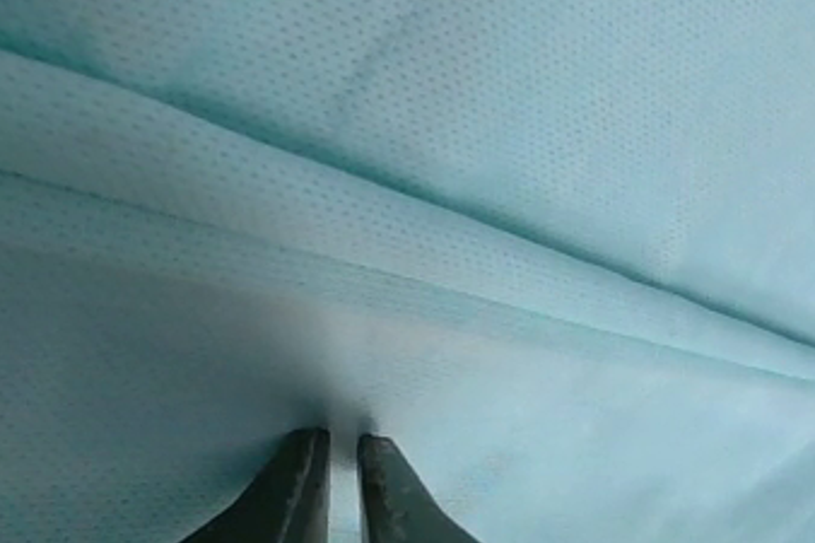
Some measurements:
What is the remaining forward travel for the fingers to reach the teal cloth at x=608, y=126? The teal cloth: 0.035 m.
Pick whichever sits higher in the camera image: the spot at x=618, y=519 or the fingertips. The fingertips are higher in the camera image.
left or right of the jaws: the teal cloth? right
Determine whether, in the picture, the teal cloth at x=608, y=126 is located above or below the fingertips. In the picture, the teal cloth at x=608, y=126 is above the fingertips.
